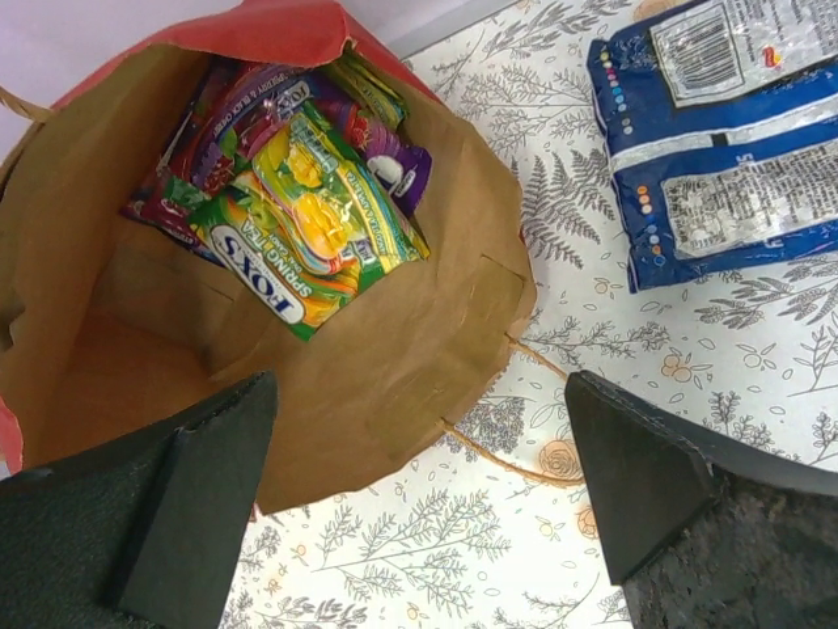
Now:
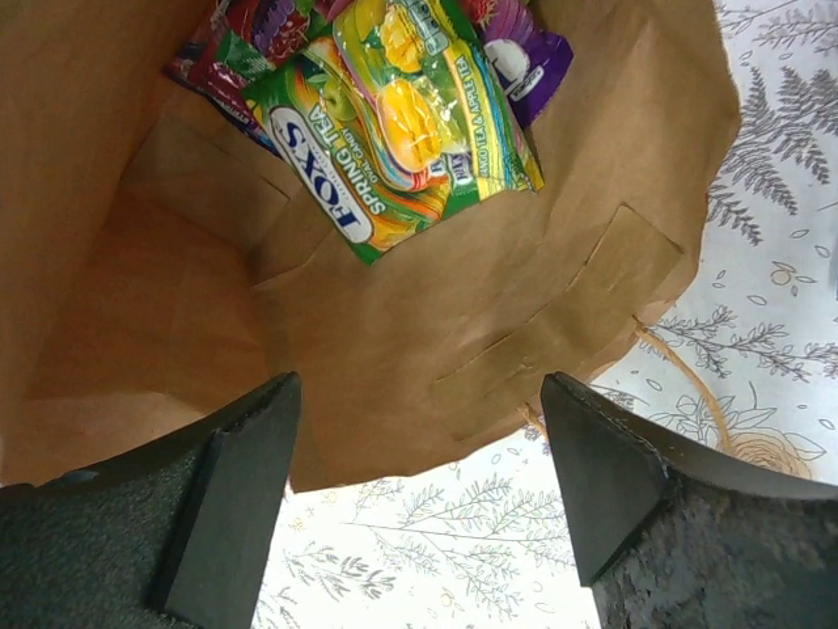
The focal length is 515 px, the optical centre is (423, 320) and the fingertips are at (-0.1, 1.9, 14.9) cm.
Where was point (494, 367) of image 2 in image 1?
[414, 396]
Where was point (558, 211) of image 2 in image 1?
[442, 270]
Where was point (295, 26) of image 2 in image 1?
[223, 166]
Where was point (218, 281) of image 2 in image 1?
[178, 376]
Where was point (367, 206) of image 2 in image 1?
[297, 291]
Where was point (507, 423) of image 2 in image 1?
[429, 436]
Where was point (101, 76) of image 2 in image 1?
[80, 221]
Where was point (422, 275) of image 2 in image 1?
[350, 339]
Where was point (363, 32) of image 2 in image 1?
[275, 163]
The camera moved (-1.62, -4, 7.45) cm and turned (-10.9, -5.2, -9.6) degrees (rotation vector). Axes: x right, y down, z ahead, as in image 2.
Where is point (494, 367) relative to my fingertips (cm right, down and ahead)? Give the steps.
In image 1: (414, 396)
Lens distortion: small
Without the rotation = (414, 396) rotated by (10.9, 5.2, 9.6) degrees = (456, 299)
Parallax in y = 299 - 367 = -68 px
Pixels from centre = 299 - 320 = -21 px
Depth = (focal length · move down - pixels from centre · move ahead) / parallax = (515 · (-4) - (-21) · 7.45) / (-68) = (-2060 - (-156.45)) / (-68) = -1903.55 / (-68) = 28.0 cm
Right of the camera = (x - centre x) · depth / focal length = (494 - 423) · 28.0 / 515 = 3.9 cm
Down from the camera = (y - centre y) · depth / focal length = (367 - 320) · 28.0 / 515 = 2.6 cm
From the fingertips = (right, down, depth) - fingertips = (3.9, 2.6, 28.0) - (-0.1, 1.9, 14.9) = (4.0, 0.7, 13.1) cm
Between the fingers? no
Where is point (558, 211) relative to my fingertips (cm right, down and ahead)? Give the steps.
In image 1: (442, 270)
Lens distortion: small
Without the rotation = (442, 270) rotated by (10.9, 5.2, 9.6) degrees = (508, 176)
Parallax in x = 508 - 558 = -50 px
Pixels from centre = 508 - 423 = 85 px
Depth = (focal length · move right - pixels from centre · move ahead) / parallax = (515 · (-1.62) - 85 · 7.45) / (-50) = (-834.3 - 633.25) / (-50) = -1467.55 / (-50) = 29.4 cm
Right of the camera = (x - centre x) · depth / focal length = (558 - 423) · 29.4 / 515 = 7.7 cm
Down from the camera = (y - centre y) · depth / focal length = (211 - 320) · 29.4 / 515 = -6.2 cm
From the fingertips = (right, down, depth) - fingertips = (7.7, -6.2, 29.4) - (-0.1, 1.9, 14.9) = (7.8, -8.1, 14.5) cm
Between the fingers? no
